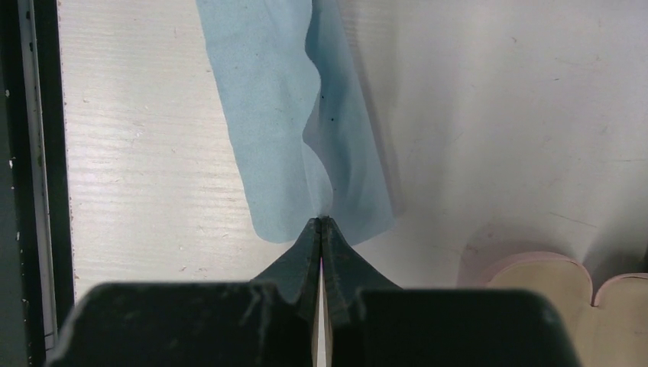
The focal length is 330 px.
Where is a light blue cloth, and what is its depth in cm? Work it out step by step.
Position in the image: (275, 40)
Endpoints: (229, 134), (363, 99)
Size in pixels = sqrt((363 - 229)^2 + (134 - 99)^2) = 138 px
Real size ≈ 7.2 cm
Depth = focal length * real size / size in pixels = 330 * 7.2 / 138 = 17.2 cm
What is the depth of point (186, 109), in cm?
17.4
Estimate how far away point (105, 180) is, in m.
0.185
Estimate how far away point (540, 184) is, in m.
0.163
